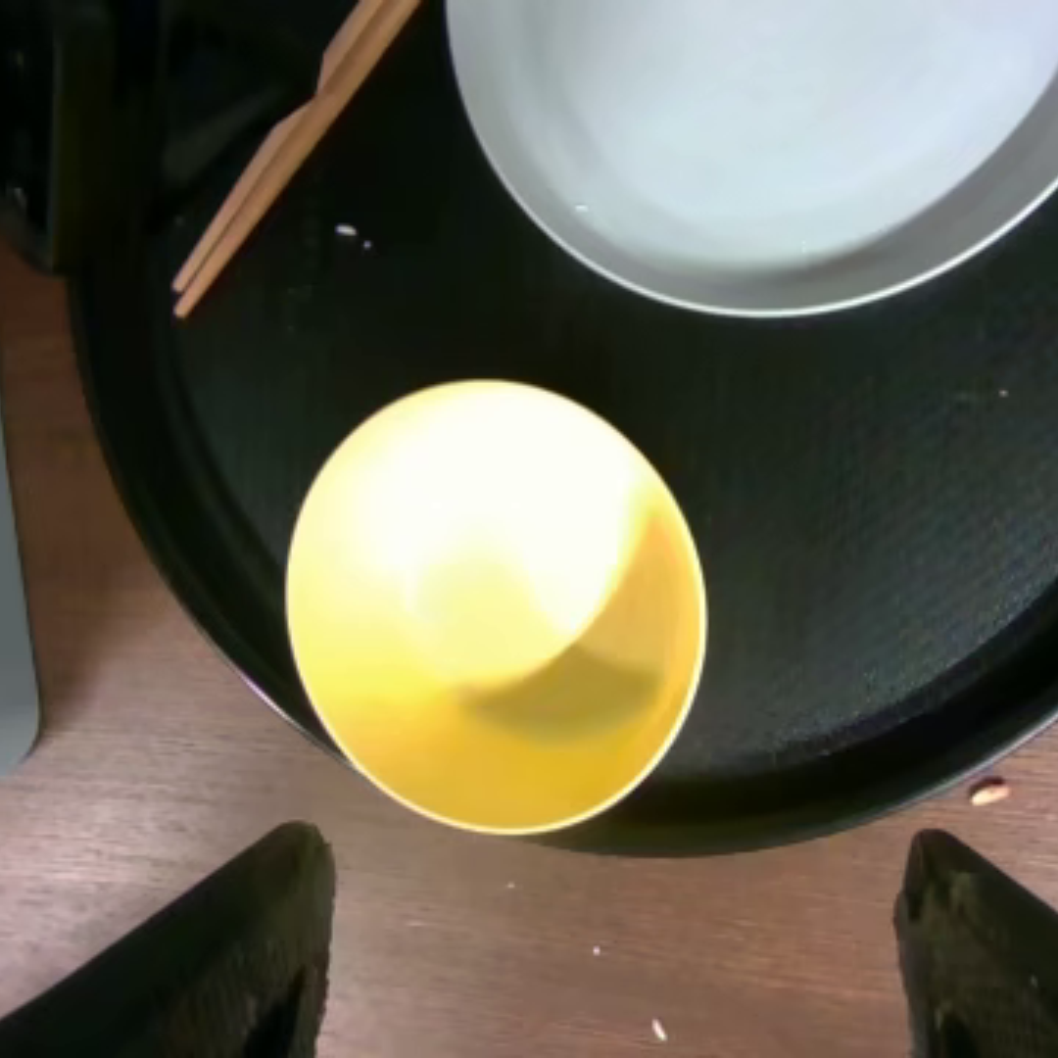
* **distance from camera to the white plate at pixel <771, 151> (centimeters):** 26.7
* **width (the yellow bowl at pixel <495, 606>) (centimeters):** 12.0
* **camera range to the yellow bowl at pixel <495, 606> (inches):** 11.3
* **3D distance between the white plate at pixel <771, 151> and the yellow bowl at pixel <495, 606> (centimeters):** 15.3
